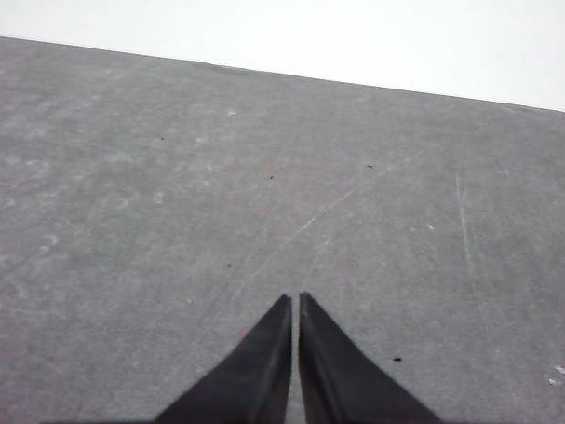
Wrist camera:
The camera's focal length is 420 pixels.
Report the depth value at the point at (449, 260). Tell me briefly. Close to 0.329 m.
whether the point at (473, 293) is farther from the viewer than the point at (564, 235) No.
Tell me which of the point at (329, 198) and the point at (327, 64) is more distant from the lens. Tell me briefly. The point at (327, 64) is farther.
